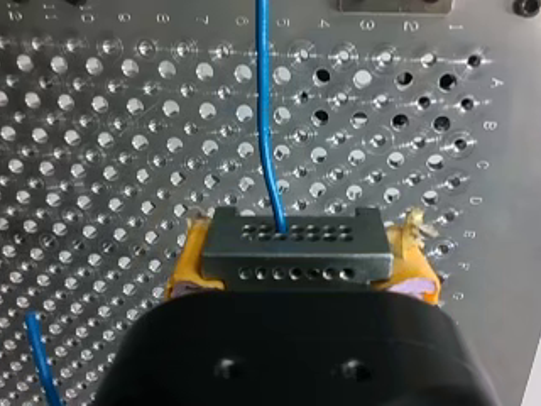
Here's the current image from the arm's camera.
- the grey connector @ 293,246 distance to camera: 11.6 cm
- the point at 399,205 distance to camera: 27.2 cm
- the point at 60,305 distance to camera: 35.2 cm
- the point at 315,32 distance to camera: 24.4 cm
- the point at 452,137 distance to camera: 25.1 cm
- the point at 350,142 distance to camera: 26.3 cm
